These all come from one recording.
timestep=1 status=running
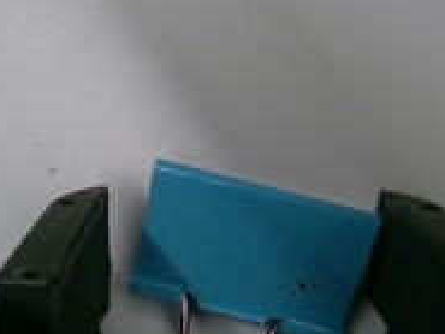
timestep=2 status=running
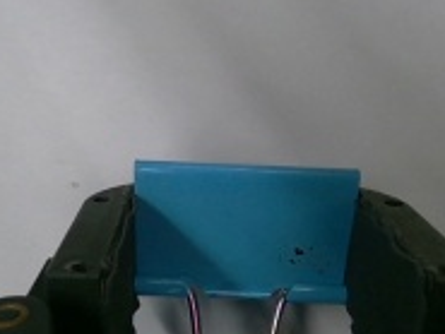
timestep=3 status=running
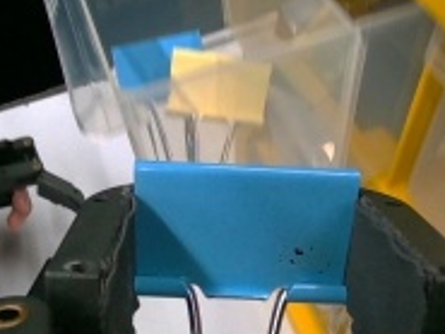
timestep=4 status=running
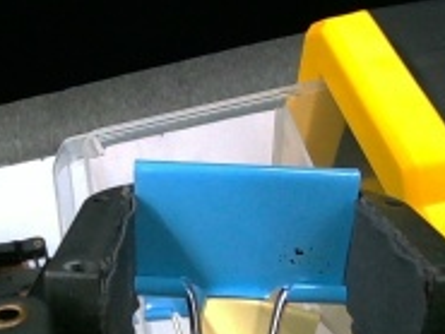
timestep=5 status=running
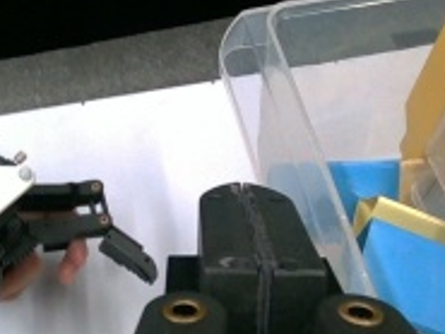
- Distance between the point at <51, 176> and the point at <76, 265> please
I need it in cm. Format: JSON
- {"value_cm": 14.6}
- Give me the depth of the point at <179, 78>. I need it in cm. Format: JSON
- {"value_cm": 125.2}
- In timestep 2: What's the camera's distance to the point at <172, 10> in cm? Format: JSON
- {"value_cm": 14.0}
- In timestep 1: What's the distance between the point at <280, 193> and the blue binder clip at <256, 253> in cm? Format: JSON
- {"value_cm": 1.3}
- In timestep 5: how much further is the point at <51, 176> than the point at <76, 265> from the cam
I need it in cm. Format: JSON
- {"value_cm": 12.4}
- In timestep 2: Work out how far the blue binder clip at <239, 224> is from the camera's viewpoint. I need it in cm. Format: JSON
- {"value_cm": 9.1}
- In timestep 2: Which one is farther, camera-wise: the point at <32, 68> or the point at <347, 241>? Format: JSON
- {"value": "point at <32, 68>"}
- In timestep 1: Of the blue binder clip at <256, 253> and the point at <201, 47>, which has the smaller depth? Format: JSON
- {"value": "blue binder clip at <256, 253>"}
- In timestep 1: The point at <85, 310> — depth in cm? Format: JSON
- {"value_cm": 7.5}
